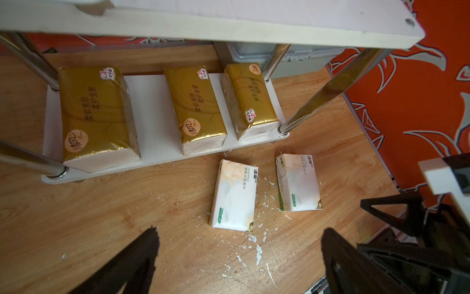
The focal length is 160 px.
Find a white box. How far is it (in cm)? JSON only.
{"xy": [297, 183], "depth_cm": 40.4}
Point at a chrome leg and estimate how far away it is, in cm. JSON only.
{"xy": [371, 56], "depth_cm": 21.6}
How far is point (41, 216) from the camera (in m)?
0.30
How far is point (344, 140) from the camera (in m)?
0.57
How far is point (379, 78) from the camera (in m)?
0.62
